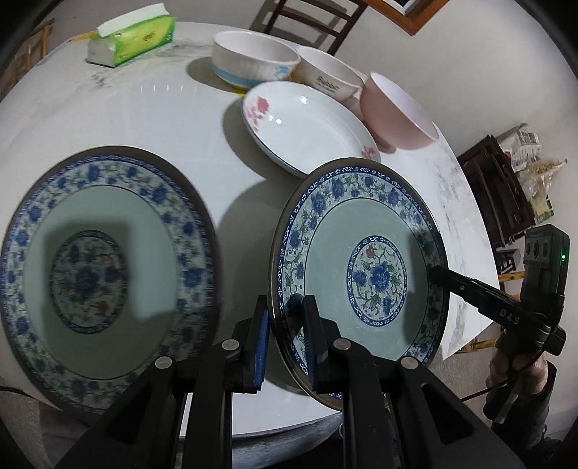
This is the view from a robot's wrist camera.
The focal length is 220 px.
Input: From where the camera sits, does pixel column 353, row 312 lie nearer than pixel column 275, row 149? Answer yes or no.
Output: Yes.
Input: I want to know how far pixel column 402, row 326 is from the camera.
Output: 166 millimetres.
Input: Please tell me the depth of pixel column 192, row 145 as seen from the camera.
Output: 178 millimetres.
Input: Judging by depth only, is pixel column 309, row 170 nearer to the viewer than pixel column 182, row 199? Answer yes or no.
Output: No.
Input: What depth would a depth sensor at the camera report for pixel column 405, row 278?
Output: 181 millimetres.
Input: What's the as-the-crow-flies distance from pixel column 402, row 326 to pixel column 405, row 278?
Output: 44 millimetres.
